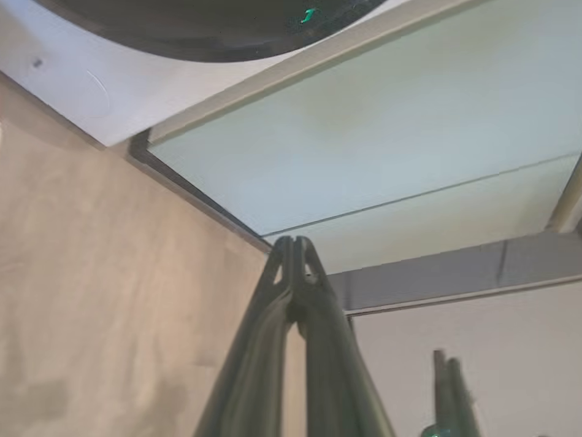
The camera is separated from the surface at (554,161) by 59 cm.
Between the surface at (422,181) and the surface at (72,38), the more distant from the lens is the surface at (422,181).
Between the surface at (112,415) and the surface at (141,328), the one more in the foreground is the surface at (112,415).
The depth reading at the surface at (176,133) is 52 cm.
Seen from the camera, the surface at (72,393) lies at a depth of 45 cm.
